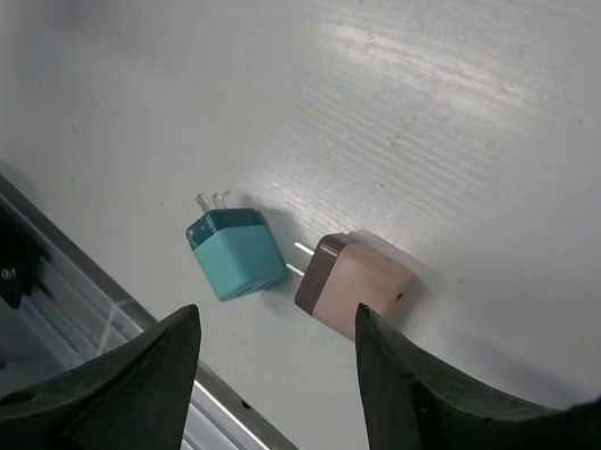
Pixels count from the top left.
Prompt: If the arm adds an item to the right end of the row formed by the teal plug @ 237,252 and the pink plug @ 355,290, which one does it go next to, the pink plug @ 355,290 or the teal plug @ 237,252? Return JSON.
Response: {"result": "the pink plug"}

Prompt: Switching this landscape shot to portrait by rotating it 90 degrees to the right, is the teal plug @ 237,252 above or below the pink plug @ 355,290? Return JSON.
Response: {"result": "above"}

